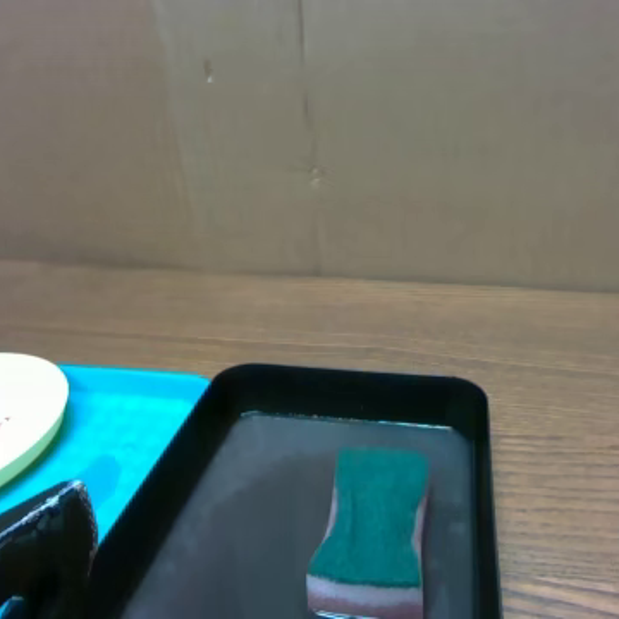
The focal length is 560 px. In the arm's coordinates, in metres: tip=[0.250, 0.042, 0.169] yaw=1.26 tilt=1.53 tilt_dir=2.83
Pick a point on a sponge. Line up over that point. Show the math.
Sponge: pixel (365, 578)
Going straight down, the gripper lands: below the image
Error right in the image ≈ -0.001 m
Error up in the image ≈ 0.104 m
Image right, in the arm's axes = (cos(yaw), sin(yaw)) = (cos(1.26), sin(1.26)) = (0.306, 0.952)
Image up, in the arm's axes = (-sin(yaw), cos(yaw)) = (-0.952, 0.306)
Move = error right · image right + error up · image up = -0.001 · (0.306, 0.952) + 0.104 · (-0.952, 0.306) = (-0.099, 0.031) m
New position = tip + move = (0.250, 0.042) + (-0.099, 0.031) = (0.151, 0.073) m
Length of the move = √((-0.099)² + 0.031²) = 0.104 m
Already lined up (within 0.02 m)? 0.104 ≥ 0.02, so no
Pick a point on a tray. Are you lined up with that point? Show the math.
Tray: pixel (203, 556)
Going straight down, the gripper lands: below the image
Error right in the image ≈ -0.089 m
Error up in the image ≈ 0.139 m
Image right, in the arm's axes = (cos(yaw), sin(yaw)) = (cos(1.26), sin(1.26)) = (0.306, 0.952)
Image up, in the arm's axes = (-sin(yaw), cos(yaw)) = (-0.952, 0.306)
Move = error right · image right + error up · image up = -0.089 · (0.306, 0.952) + 0.139 · (-0.952, 0.306) = (-0.160, -0.042) m
New position = tip + move = (0.250, 0.042) + (-0.160, -0.042) = (0.090, 0.000) m
Length of the move = √((-0.160)² + (-0.042)²) = 0.165 m
Lined up (within 0.02 m)? 0.165 ≥ 0.02, so no
